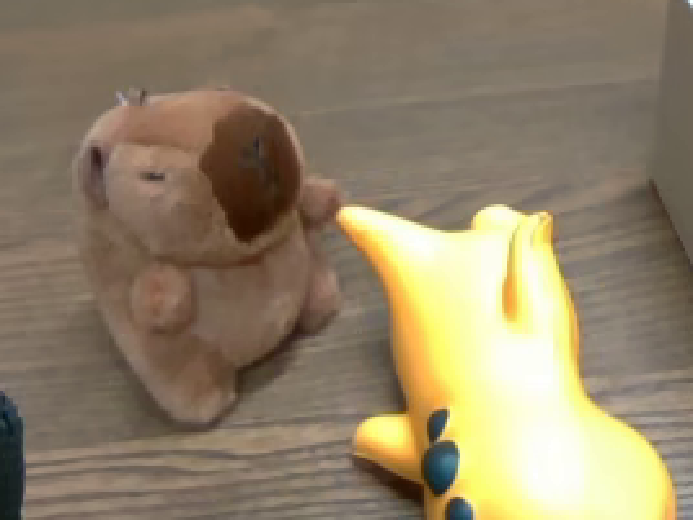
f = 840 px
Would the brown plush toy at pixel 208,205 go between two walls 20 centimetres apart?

yes

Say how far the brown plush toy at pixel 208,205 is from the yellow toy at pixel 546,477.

12.8 centimetres

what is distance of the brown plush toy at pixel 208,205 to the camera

25.8 centimetres

